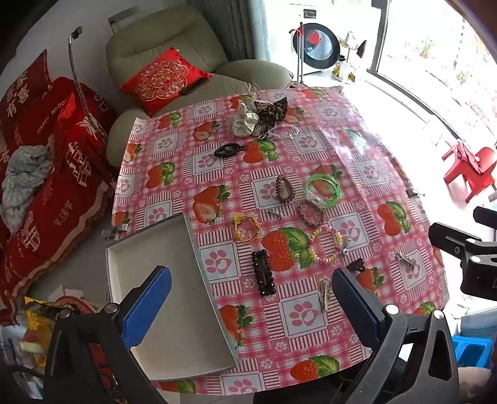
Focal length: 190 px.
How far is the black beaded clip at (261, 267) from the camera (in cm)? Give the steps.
Physical span ≈ 8.1 cm
Edge pixels: (257, 250), (269, 295)
Apparent span = √((269 − 257)² + (295 − 250)²) = 47 px
Depth = focal length × physical span / apparent span = 190 × 8.1 / 47 = 32.7 cm
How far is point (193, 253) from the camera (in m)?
0.343
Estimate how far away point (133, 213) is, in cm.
40.8
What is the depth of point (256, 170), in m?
0.421
